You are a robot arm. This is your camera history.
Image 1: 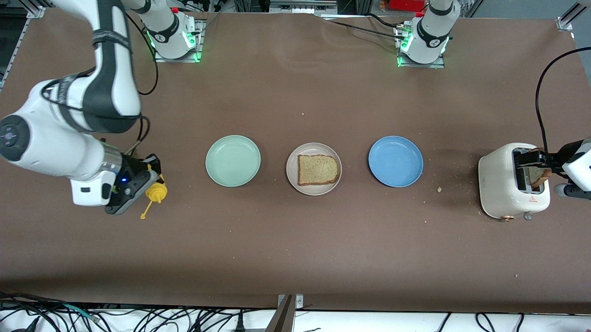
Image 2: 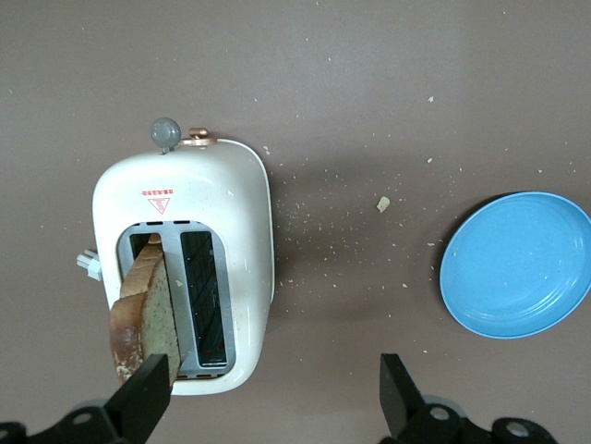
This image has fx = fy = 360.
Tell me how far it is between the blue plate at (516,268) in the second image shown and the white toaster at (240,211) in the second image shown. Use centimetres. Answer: 38.0
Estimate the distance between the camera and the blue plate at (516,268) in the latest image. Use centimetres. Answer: 46.2
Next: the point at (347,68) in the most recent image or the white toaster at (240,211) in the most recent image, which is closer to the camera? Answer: white toaster at (240,211) in the most recent image
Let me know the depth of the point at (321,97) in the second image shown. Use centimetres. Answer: 40.7
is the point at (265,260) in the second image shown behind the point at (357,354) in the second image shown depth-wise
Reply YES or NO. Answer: NO
